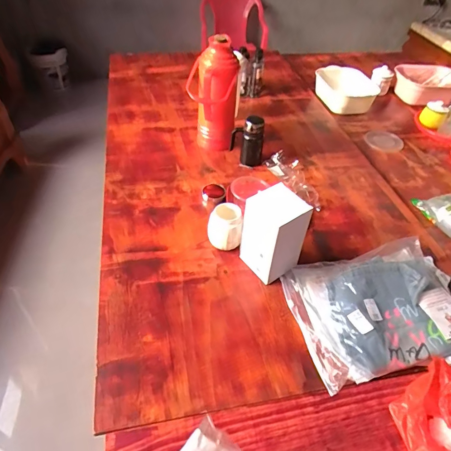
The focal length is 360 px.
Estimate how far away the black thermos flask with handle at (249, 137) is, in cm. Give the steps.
Edge pixels: (250, 115), (245, 166)
True span ~ 16.9 cm
Span in pixels = sqrt((250 - 245)**2 + (166 - 115)**2) = 51 px
Depth = focal length * true span / span in pixels = 360 * 16.9 / 51 = 119.3 cm
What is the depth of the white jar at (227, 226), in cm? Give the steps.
Edge pixels: (225, 202), (225, 251)
True span ~ 12.4 cm
Span in pixels = 251 - 202 = 49 px
Depth = focal length * true span / span in pixels = 360 * 12.4 / 49 = 91.1 cm
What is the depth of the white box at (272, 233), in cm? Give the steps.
Edge pixels: (285, 186), (257, 277)
True span ~ 22.2 cm
Span in pixels = sqrt((285 - 257)**2 + (277 - 186)**2) = 95 px
Depth = focal length * true span / span in pixels = 360 * 22.2 / 95 = 84.1 cm
